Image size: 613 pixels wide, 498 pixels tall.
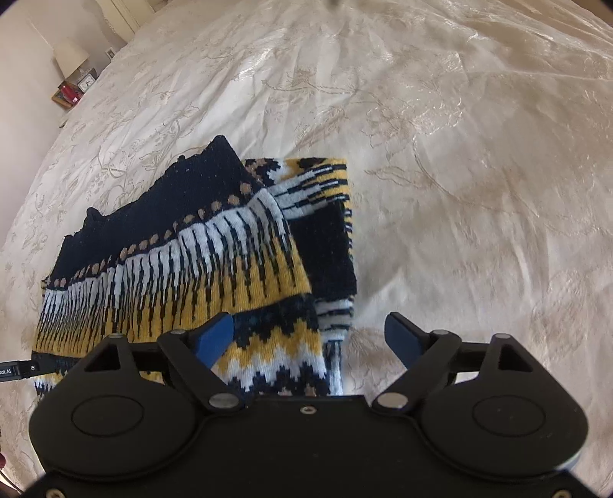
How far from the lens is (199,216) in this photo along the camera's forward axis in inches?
8.87

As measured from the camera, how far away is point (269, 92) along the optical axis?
0.299 metres

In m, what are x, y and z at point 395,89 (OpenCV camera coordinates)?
(0.084, -0.161, 0.241)

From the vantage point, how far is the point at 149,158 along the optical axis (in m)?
0.323

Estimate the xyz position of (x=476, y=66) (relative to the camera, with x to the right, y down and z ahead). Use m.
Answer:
(0.179, -0.201, 0.219)

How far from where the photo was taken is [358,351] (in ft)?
0.545

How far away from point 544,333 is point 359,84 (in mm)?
283

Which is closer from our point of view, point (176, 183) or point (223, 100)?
point (176, 183)

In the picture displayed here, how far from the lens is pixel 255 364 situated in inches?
6.43

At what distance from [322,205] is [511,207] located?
0.132m

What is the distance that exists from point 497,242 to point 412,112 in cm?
13.8

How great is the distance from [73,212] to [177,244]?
306 mm

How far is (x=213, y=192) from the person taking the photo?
0.766ft

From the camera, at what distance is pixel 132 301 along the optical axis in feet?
0.689

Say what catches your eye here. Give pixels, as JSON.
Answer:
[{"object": "nightstand", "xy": [66, 117]}]

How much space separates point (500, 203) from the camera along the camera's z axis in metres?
0.157

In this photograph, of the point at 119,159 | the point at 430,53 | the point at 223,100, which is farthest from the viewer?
the point at 119,159

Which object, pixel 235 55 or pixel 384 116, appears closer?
pixel 384 116
